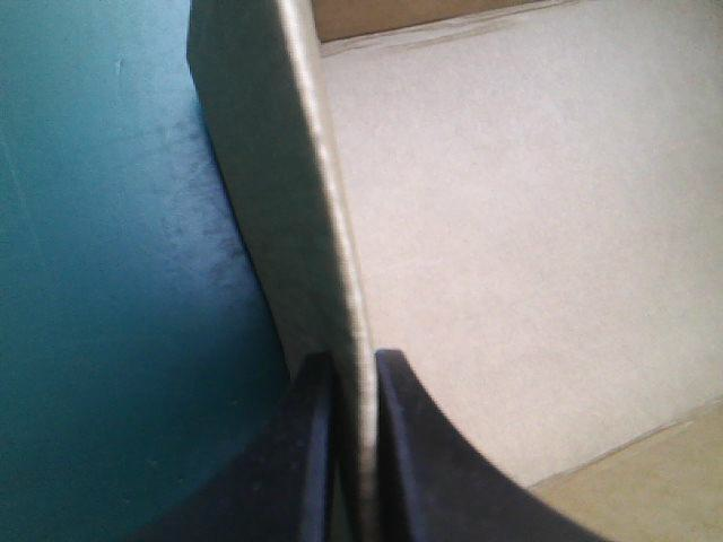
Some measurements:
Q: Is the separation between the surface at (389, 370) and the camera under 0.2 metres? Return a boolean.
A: True
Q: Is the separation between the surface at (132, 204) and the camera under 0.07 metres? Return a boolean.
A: False
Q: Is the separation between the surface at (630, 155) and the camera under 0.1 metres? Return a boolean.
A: False
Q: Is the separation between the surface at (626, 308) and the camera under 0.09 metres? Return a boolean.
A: False
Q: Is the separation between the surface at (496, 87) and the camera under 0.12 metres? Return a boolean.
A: False
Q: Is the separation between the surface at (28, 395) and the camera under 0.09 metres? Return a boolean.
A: False
